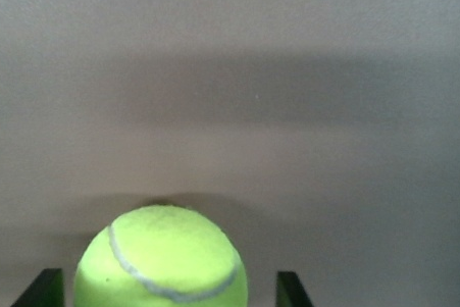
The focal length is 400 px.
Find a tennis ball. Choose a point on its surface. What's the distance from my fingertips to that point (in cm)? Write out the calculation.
Where the fingertips would meet: pixel (173, 282), depth ≈ 16.4 cm
Tennis ball: pixel (161, 277), depth ≈ 12.7 cm
Ahead = object depth - fingertip depth = 12.7 - 16.4 = -3.7 cm
Right of the fingertips ≈ -0.1 cm
Down from the fingertips ≈ -1.5 cm
Straight-line distance = sqrt(ahead^2 + right^2 + down^2) = sqrt((-3.7)^2 + (-0.1)^2 + (-1.5)^2) = 4.0 cm
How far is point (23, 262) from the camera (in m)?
0.181
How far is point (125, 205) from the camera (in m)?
0.177
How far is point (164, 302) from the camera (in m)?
0.125
